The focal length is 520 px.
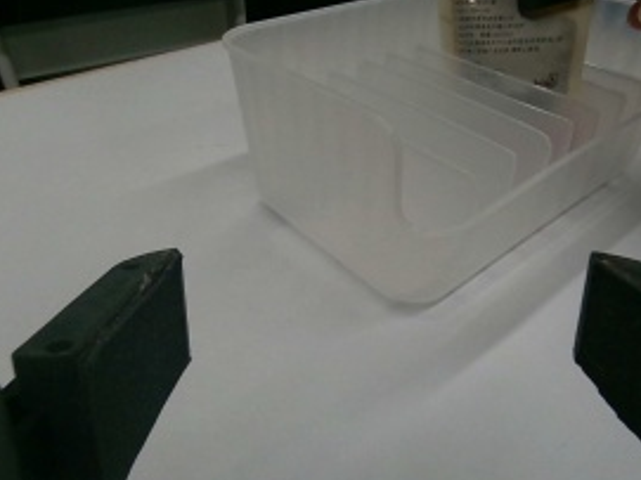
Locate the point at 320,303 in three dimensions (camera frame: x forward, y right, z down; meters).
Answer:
(0.236, 0.000, 0.029)

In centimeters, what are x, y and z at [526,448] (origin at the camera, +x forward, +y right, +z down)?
(18.0, 7.4, 7.5)

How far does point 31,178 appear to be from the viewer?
319mm

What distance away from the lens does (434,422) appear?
0.19 m

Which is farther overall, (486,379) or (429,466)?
(486,379)

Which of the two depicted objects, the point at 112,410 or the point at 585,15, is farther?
the point at 585,15

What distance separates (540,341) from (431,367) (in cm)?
5.1

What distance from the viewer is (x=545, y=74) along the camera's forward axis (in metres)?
0.30

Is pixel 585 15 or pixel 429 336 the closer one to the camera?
pixel 429 336

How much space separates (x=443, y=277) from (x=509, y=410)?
0.06 meters

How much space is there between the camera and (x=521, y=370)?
0.679 ft

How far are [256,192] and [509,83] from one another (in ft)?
0.53

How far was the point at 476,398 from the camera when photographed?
19.7 centimetres

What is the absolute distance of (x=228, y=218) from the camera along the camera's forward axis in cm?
28.8

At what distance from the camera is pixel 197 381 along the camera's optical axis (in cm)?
20.4

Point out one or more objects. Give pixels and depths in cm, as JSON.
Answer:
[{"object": "bin", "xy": [389, 154], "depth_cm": 18.8}, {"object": "pouch", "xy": [512, 27], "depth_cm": 28.5}]

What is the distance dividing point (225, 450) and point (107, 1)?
1731mm

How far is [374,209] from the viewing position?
21.0 cm
